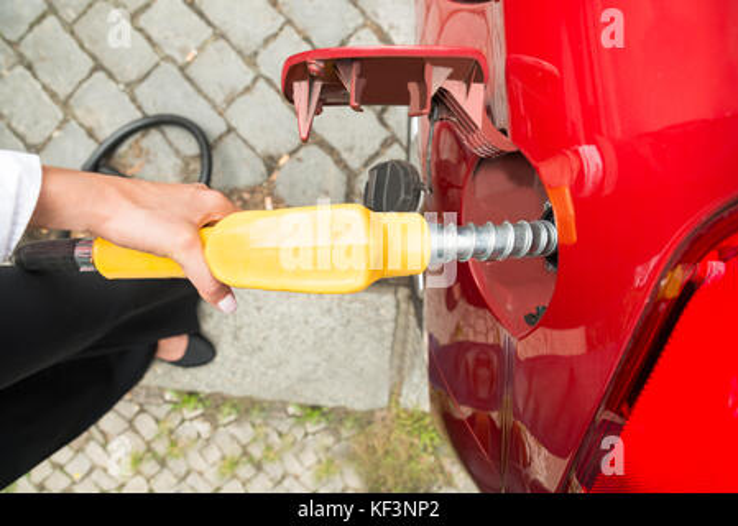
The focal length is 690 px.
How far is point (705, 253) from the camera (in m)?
0.551
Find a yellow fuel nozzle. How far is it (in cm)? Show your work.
Pixel: (308, 249)
Endpoints: (17, 263), (554, 239)
Apparent size = √((554 - 17)² + (263 - 239)²) = 538 px
True size ≈ 41.0 cm
Depth = focal length × true size / apparent size = 690 × 41.0 / 538 = 52.6 cm
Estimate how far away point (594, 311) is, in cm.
58.2
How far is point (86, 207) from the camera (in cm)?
66.5
